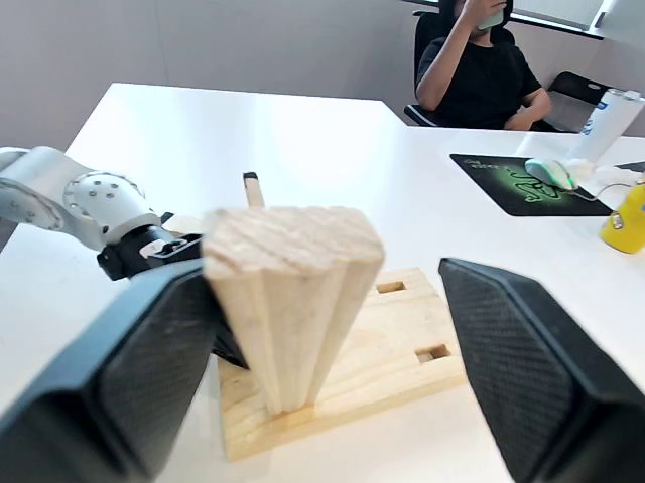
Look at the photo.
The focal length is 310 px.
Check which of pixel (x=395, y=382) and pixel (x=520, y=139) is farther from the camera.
pixel (x=520, y=139)

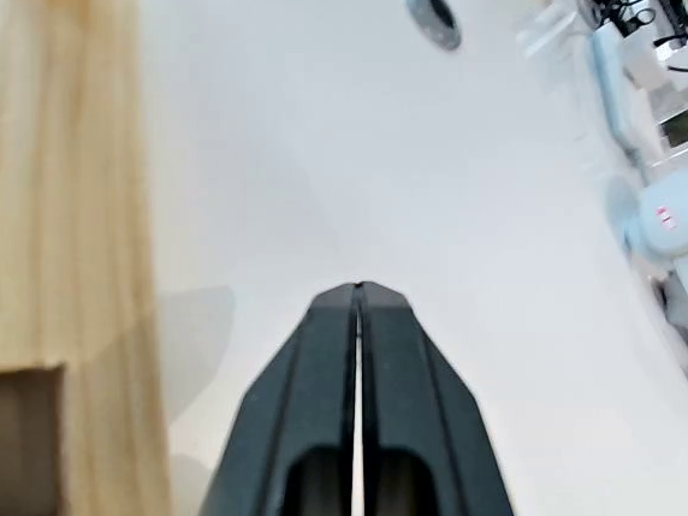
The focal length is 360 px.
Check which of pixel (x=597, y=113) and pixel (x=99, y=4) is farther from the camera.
pixel (x=597, y=113)

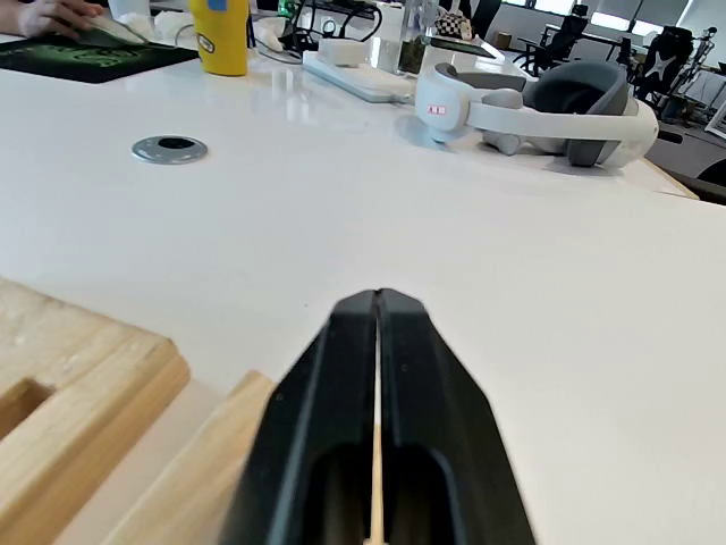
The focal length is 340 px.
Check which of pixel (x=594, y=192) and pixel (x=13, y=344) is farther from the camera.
pixel (x=594, y=192)

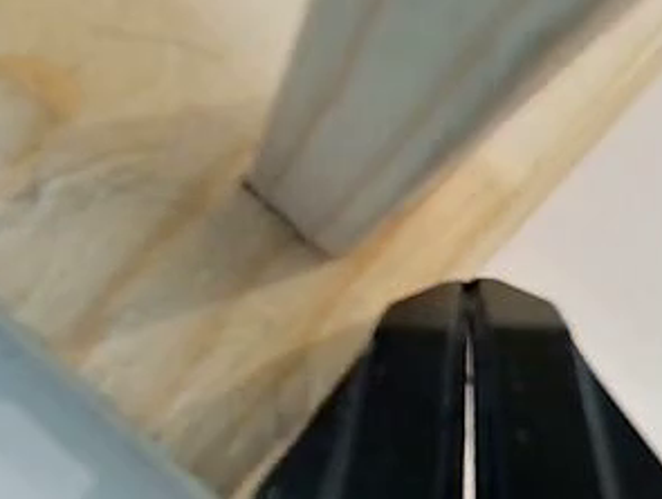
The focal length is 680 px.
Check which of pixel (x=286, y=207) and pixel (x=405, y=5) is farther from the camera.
pixel (x=286, y=207)

